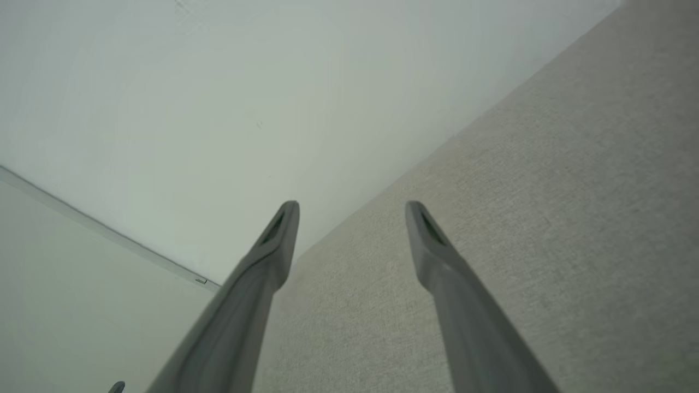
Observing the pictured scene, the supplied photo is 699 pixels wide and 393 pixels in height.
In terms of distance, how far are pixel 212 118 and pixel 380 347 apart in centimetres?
59.3

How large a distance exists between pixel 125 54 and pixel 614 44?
82.0 centimetres

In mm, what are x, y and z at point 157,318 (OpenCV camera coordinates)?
(-587, 385, 802)

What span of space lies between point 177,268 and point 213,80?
69.2 centimetres

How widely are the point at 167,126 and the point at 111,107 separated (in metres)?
0.140

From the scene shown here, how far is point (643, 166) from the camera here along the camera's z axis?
0.171 metres

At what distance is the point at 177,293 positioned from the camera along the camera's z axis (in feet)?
2.874

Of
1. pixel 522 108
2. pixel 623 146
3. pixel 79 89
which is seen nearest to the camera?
pixel 623 146

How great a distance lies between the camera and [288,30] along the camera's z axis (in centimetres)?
49.6

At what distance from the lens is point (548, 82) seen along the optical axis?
31.1 cm

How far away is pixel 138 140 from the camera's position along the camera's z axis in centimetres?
66.4

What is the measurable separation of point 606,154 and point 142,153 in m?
0.885

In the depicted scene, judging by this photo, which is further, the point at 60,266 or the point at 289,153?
the point at 60,266

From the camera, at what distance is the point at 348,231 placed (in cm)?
46.6

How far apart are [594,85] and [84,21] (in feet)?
2.847

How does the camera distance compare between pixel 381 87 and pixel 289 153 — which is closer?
pixel 381 87

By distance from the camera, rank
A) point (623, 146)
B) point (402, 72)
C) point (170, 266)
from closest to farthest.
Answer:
point (623, 146) < point (402, 72) < point (170, 266)

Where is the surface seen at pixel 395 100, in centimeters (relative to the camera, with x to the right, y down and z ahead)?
(9.7, -19.0, 54.6)

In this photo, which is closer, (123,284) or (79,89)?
(79,89)

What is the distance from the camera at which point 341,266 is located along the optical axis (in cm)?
39.8

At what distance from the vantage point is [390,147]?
1.981ft

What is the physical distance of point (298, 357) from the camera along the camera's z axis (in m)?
0.338

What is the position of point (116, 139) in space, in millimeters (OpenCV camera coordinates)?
(-597, -140, 669)
